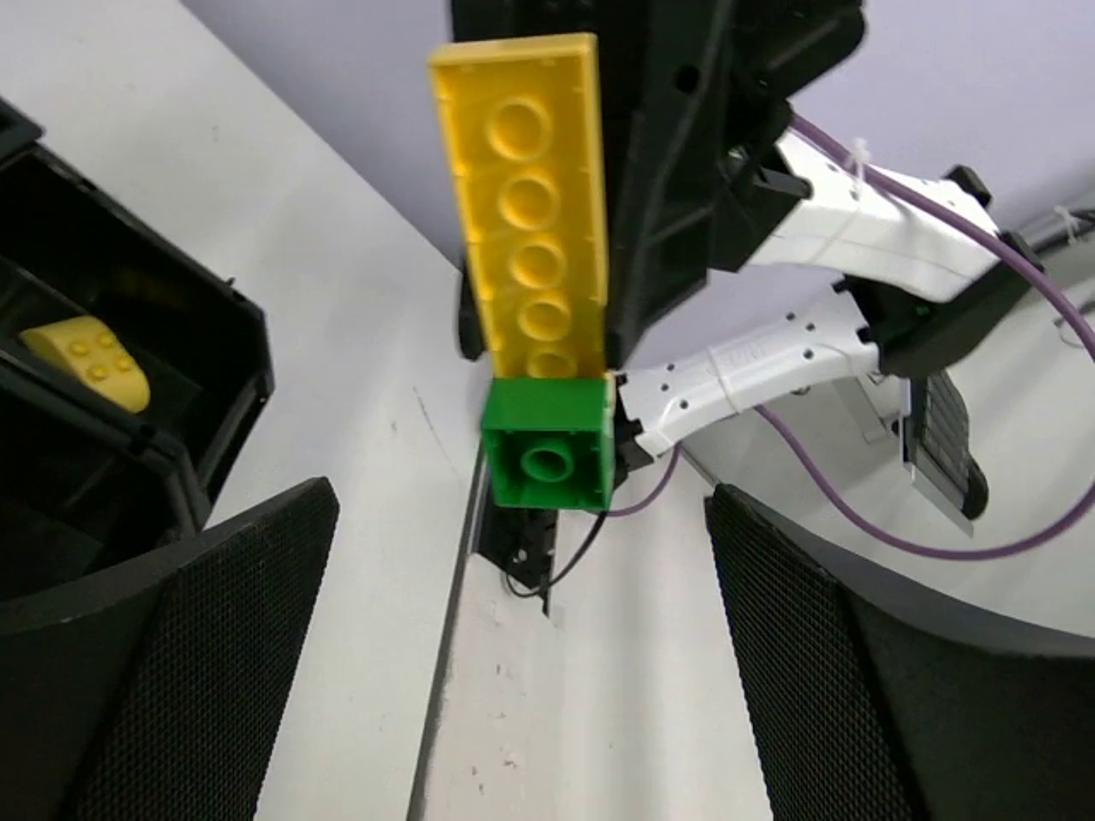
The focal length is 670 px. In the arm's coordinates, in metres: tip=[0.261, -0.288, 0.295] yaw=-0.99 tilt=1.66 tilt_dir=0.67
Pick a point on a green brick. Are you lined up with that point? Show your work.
Green brick: pixel (548, 445)
Going straight down, the gripper lands at: (43, 777)
Error right in the image ~ 0.007 m
Error up in the image ~ 0.018 m
Image right, in the arm's axes = (cos(yaw), sin(yaw)) = (cos(-0.99), sin(-0.99)) = (0.549, -0.836)
Image up, in the arm's axes = (-sin(yaw), cos(yaw)) = (0.836, 0.549)
Move = error right * image right + error up * image up = 0.007 * (0.549, -0.836) + 0.018 * (0.836, 0.549) = (0.019, 0.004) m
New position = tip + move = (0.261, -0.288) + (0.019, 0.004) = (0.280, -0.284) m
Distance to move = sqrt(0.019**2 + 0.004**2) = 0.019 m
Lined up (within 0.02 m)? 0.019 < 0.02, so yes
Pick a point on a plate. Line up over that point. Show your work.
Plate: pixel (522, 206)
Going straight down, the gripper lands at: (43, 777)
Error right in the image ~ -0.036 m, ignoring height (the point only appears right of the landing spot because of the viewpoint)
Error up in the image ~ 0.040 m
Image right, in the arm's axes = (cos(yaw), sin(yaw)) = (cos(-0.99), sin(-0.99)) = (0.549, -0.836)
Image up, in the arm's axes = (-sin(yaw), cos(yaw)) = (0.836, 0.549)
Move = error right * image right + error up * image up = -0.036 * (0.549, -0.836) + 0.040 * (0.836, 0.549) = (0.014, 0.052) m
New position = tip + move = (0.261, -0.288) + (0.014, 0.052) = (0.275, -0.236) m
Distance to move = sqrt(0.014**2 + 0.052**2) = 0.054 m
Lined up to begin with (within 0.02 m)? 0.054 >= 0.02, so no
